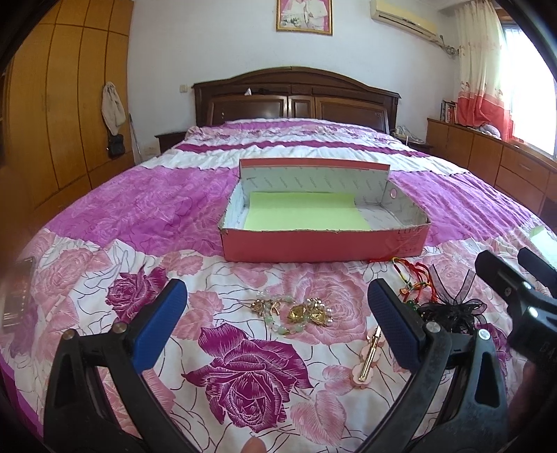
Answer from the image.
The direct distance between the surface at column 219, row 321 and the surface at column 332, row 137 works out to 1168 mm.
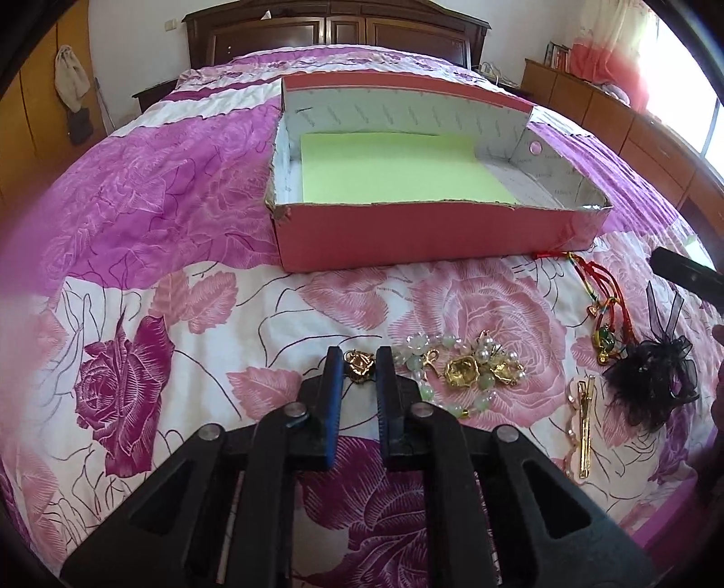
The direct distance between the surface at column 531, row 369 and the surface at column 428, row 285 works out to 77 mm.
